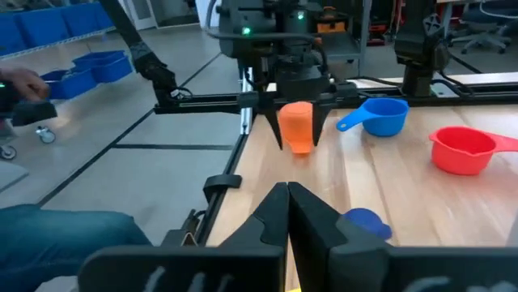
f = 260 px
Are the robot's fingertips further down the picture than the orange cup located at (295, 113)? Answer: Yes.
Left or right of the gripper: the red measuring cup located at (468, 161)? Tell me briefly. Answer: That's right.
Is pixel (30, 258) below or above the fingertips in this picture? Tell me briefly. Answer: In the picture, pixel (30, 258) is below the fingertips.
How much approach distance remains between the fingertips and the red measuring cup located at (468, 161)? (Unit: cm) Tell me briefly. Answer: About 23.0 centimeters along the axis.
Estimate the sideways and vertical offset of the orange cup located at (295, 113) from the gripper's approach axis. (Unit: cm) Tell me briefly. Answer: Shift 5.4 centimeters to the right and 5.6 centimeters down.
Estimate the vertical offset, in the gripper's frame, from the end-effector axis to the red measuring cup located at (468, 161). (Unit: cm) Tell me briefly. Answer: It's 8.6 centimeters down.
